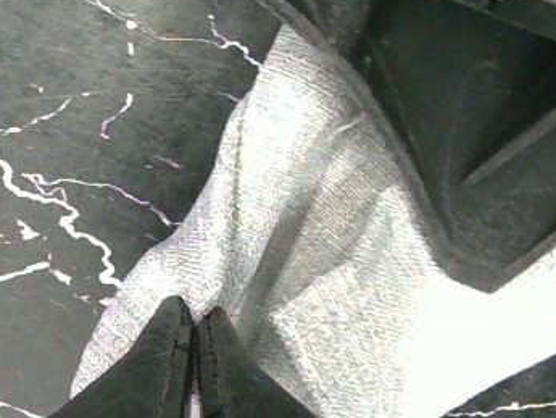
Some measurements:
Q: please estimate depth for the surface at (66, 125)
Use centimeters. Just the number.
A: 17
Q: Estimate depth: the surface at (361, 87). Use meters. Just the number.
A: 0.12
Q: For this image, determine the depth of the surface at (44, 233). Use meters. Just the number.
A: 0.18
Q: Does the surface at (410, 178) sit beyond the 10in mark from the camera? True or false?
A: false
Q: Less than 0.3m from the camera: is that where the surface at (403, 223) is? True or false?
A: true
